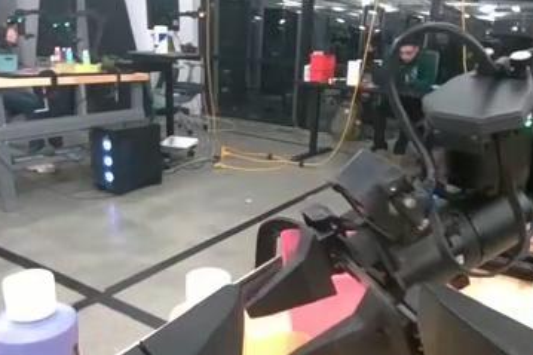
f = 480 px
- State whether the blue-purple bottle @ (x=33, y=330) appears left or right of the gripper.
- left
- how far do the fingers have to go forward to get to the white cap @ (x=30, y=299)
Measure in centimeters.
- about 15.2 centimeters
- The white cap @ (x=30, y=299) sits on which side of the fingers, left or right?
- left
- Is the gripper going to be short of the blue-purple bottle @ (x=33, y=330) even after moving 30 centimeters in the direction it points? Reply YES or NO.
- NO
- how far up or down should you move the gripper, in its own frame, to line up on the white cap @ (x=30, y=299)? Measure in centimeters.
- down: 8.3 centimeters
